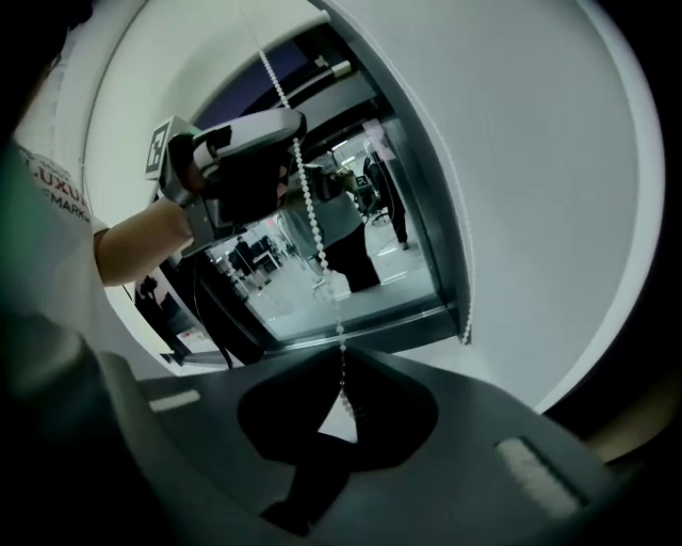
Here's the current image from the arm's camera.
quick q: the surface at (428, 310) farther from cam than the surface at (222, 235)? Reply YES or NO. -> YES.
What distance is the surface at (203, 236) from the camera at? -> I'd say 133 millimeters.
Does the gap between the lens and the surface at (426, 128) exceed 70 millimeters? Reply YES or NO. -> YES.
